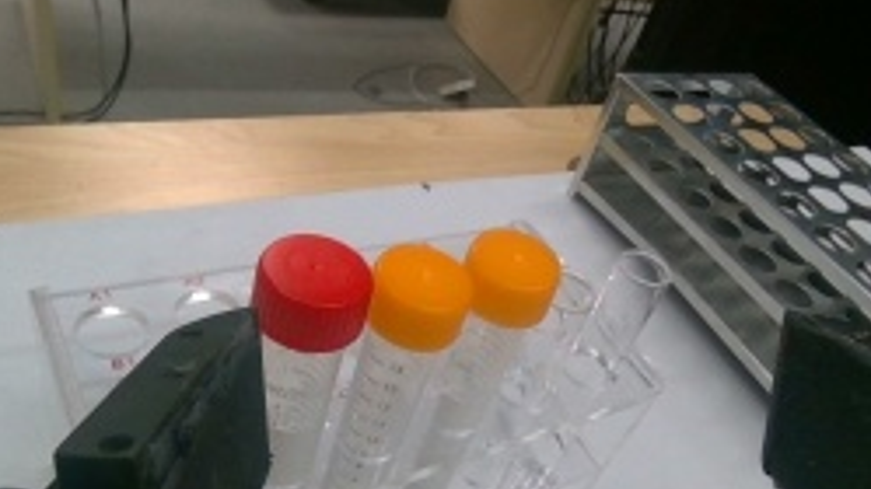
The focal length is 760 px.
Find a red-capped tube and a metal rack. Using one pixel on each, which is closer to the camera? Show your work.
Red-capped tube: pixel (313, 291), depth ≈ 13.1 cm
Metal rack: pixel (823, 193), depth ≈ 33.7 cm
Compare the depths: 13.1 < 33.7
Answer: red-capped tube
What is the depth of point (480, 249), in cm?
16.1
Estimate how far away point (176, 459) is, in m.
0.071
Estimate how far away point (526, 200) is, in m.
0.411
